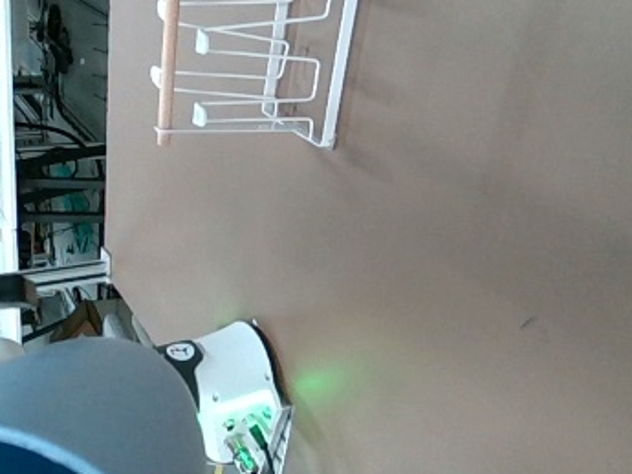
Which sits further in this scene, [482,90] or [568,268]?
[482,90]

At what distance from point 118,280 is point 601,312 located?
3.998 feet

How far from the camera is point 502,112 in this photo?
0.613 metres

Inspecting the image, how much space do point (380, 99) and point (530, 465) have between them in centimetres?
37.9

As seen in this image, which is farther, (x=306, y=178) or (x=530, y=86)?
(x=306, y=178)

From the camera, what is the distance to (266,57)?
35.06 inches

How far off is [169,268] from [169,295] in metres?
0.055

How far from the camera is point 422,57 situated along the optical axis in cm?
68.5

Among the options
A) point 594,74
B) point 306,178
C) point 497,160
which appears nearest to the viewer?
point 594,74

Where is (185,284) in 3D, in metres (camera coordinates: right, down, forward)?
(-0.230, 0.084, 1.235)

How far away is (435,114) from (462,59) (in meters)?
0.058

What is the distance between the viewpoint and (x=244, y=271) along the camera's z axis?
1042mm

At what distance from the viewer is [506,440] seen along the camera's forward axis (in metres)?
0.647

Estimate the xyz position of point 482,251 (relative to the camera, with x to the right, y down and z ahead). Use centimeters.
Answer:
(14.7, 1.4, 64.9)

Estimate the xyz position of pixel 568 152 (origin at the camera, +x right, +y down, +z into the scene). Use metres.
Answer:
(0.191, -0.064, 0.563)

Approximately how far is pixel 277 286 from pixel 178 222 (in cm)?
33.7

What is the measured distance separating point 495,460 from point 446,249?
199 millimetres

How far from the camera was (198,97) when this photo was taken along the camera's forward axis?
104.4 cm

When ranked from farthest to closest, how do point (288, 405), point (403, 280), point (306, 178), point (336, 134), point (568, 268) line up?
point (288, 405)
point (306, 178)
point (336, 134)
point (403, 280)
point (568, 268)

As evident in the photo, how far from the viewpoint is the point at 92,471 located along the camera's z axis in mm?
117

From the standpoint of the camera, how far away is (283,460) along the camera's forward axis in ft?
3.285

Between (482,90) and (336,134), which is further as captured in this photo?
(336,134)

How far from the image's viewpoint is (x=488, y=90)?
0.623 meters
